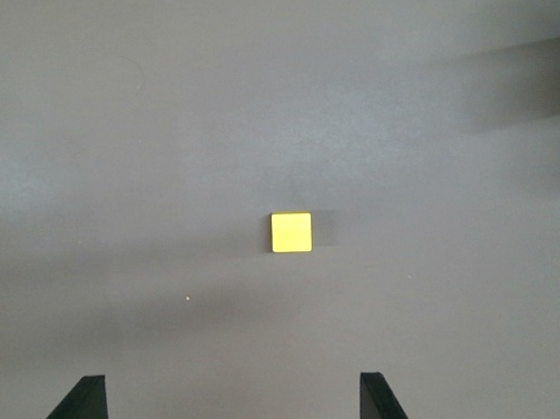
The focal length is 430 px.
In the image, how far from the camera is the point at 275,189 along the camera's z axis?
597 millimetres

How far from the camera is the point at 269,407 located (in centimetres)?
62.0

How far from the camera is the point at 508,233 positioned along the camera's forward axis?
604 mm

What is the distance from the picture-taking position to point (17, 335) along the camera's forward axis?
609 mm

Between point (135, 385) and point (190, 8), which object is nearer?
point (190, 8)

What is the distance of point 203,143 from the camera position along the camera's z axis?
59.1 centimetres

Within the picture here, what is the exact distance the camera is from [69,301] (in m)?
0.61

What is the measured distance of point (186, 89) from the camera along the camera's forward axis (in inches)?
23.05

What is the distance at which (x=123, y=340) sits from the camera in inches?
24.04

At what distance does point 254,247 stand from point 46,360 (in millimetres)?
354

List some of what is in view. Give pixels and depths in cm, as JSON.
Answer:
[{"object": "yellow block", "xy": [291, 232], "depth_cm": 56.4}]

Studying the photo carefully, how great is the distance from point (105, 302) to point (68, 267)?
0.07 m

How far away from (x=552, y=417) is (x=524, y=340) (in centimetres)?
12.4

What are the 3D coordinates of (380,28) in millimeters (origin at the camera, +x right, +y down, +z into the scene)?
(132, -240, 582)

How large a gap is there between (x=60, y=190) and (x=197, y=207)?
19.6cm

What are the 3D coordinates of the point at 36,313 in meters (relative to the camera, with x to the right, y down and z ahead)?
(-0.357, 0.153, 0.607)
